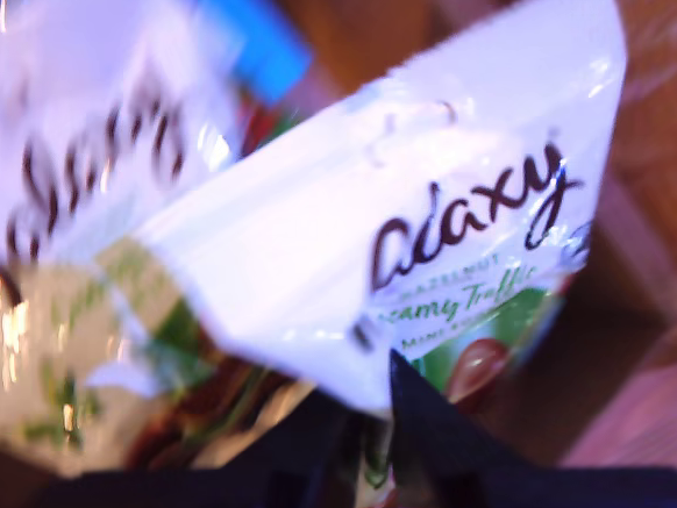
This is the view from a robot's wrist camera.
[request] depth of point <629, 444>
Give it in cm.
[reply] Around 21.9 cm.
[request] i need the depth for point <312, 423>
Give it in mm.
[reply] That's 94 mm.
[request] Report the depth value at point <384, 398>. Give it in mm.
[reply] Close to 111 mm.
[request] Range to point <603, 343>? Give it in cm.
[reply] The camera is 17.6 cm from point <603, 343>.
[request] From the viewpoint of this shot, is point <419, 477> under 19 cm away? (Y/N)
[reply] Y
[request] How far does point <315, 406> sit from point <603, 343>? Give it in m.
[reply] Best guess: 0.120 m.
